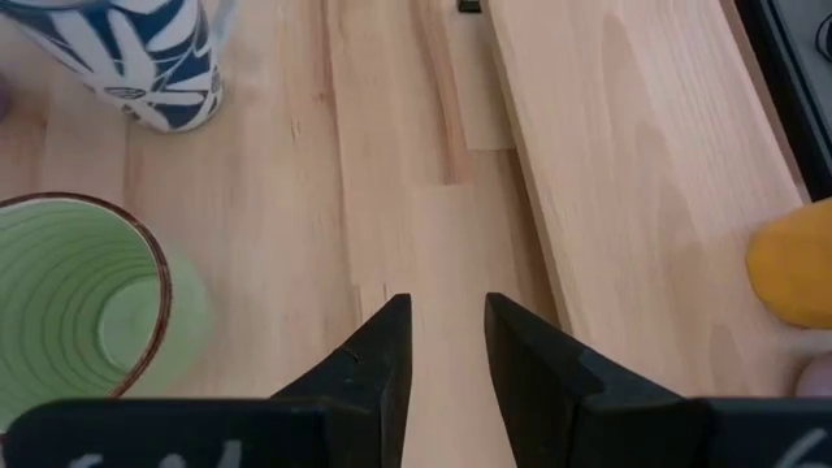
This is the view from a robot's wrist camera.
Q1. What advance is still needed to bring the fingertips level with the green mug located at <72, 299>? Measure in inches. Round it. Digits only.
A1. 4

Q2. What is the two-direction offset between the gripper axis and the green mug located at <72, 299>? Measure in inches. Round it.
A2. left: 7 and down: 2

